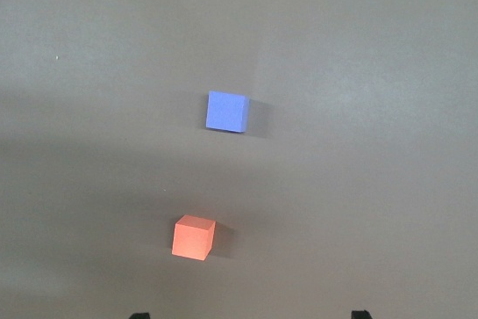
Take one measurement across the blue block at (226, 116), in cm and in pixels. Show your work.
Actual span ≈ 6.2 cm
Edges: (225, 130), (230, 93)
Span in the image = √((230 - 225)² + (130 - 93)²) = 37 px
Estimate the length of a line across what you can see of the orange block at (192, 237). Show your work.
Actual span ≈ 7.8 cm
Edges: (189, 257), (197, 217)
Span in the image = √((197 - 189)² + (257 - 217)²) = 41 px
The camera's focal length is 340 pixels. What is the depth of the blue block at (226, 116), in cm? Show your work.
Depth = focal length · actual span / span in the image = 340 · 6.2 / 37 = 57.0 cm
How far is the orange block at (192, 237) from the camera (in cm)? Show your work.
Depth = focal length · actual span / span in the image = 340 · 7.8 / 41 = 64.7 cm
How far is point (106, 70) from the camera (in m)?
0.62
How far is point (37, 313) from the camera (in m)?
0.75
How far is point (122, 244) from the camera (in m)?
0.70
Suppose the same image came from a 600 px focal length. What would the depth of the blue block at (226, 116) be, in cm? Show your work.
Depth = focal length · actual span / span in the image = 600 · 6.2 / 37 = 100.5 cm
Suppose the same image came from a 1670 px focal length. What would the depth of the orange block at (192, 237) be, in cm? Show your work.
Depth = focal length · actual span / span in the image = 1670 · 7.8 / 41 = 317.7 cm
